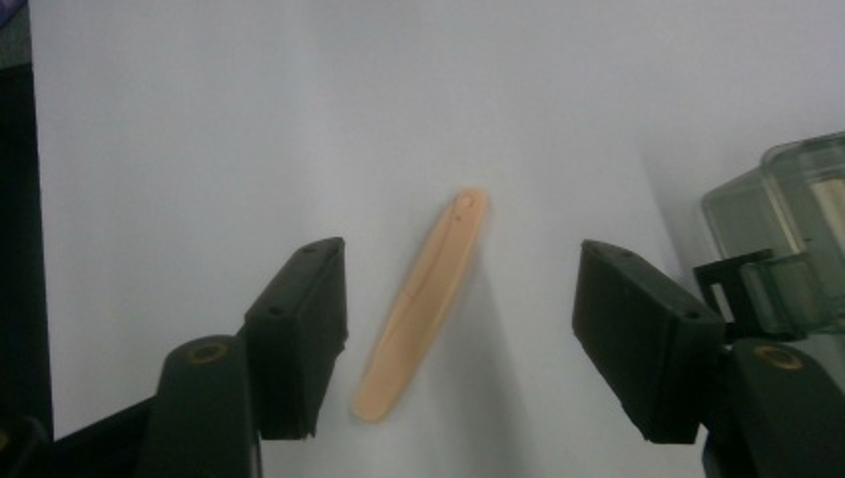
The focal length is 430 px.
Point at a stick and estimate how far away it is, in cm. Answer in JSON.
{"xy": [423, 301], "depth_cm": 13.6}
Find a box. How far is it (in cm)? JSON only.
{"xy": [788, 239], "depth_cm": 12.1}
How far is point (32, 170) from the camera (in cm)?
14.7
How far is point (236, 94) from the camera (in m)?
0.16
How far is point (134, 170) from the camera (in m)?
0.15
